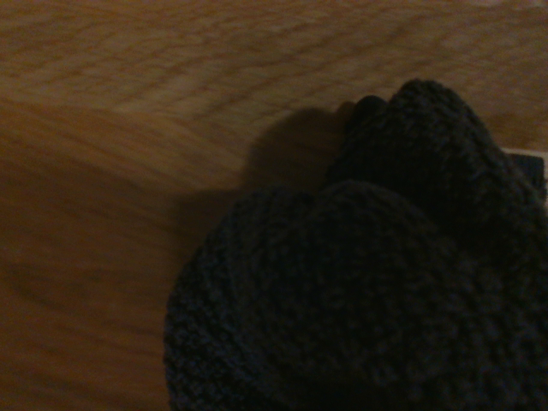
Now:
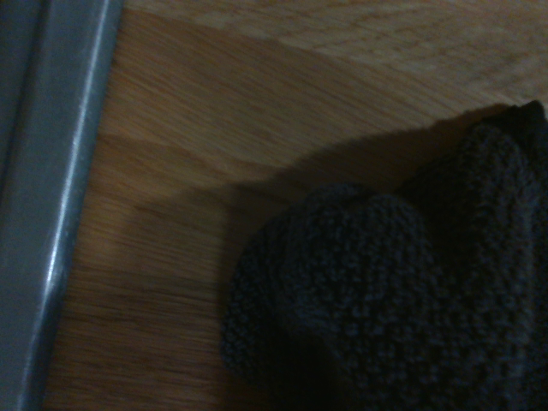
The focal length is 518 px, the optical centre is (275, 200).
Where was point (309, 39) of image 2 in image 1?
out of view
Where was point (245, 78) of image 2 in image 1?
out of view
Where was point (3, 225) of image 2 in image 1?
out of view
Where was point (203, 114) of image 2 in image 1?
out of view
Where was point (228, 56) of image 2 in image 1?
out of view
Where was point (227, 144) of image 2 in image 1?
out of view
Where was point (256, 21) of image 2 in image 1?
out of view
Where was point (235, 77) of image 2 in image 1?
out of view
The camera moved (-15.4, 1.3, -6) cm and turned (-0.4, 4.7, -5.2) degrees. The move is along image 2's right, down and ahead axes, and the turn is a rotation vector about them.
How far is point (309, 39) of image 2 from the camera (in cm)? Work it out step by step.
In image 1: out of view, so can't triangulate
Depth by eye ≈ 21.7 cm
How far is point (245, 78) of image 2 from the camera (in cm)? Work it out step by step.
In image 1: out of view, so can't triangulate
Depth by eye ≈ 21.1 cm
